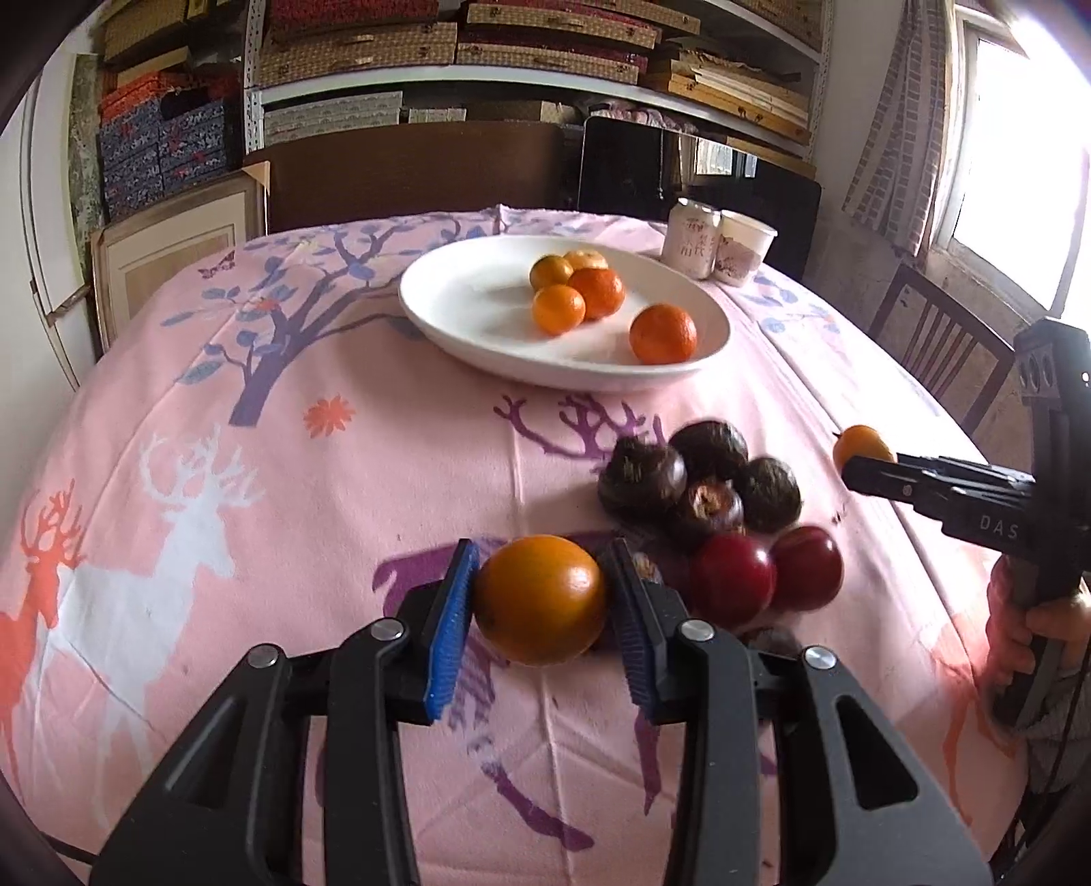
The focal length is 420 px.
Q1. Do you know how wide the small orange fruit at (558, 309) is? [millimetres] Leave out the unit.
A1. 37

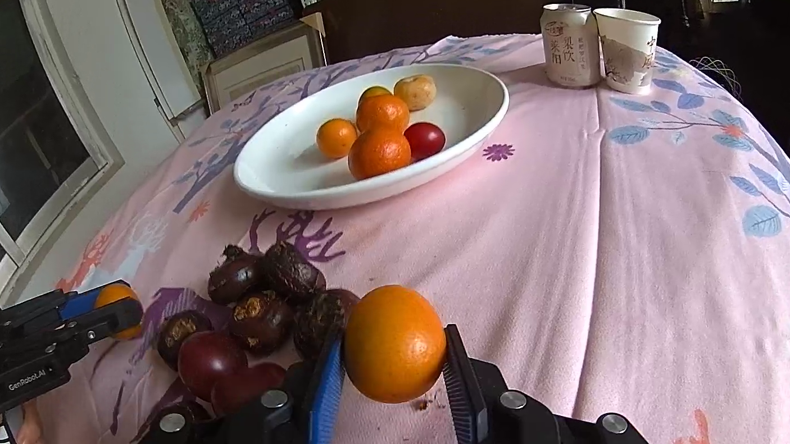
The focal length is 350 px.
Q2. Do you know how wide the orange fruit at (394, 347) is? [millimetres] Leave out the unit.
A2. 32

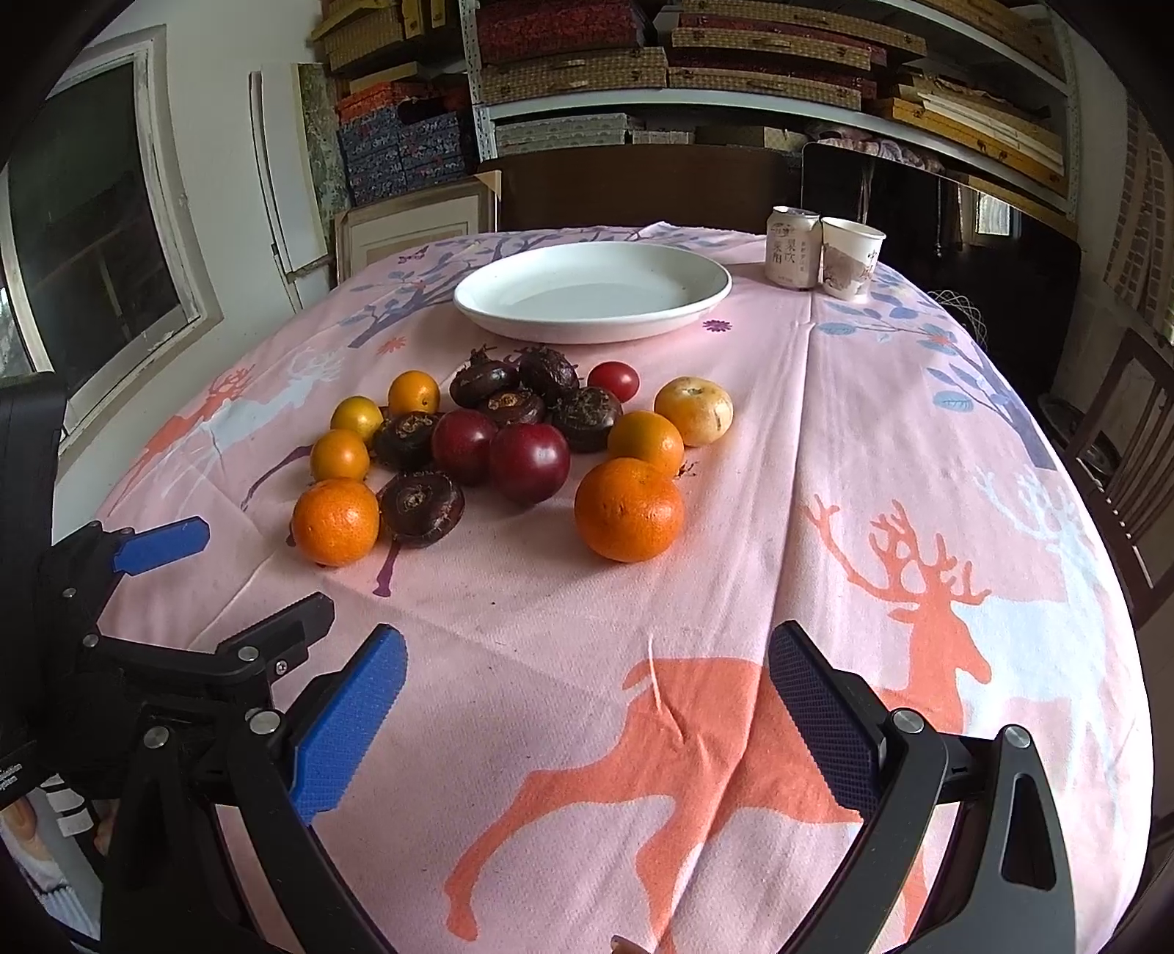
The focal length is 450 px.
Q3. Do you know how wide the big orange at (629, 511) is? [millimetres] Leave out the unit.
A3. 45

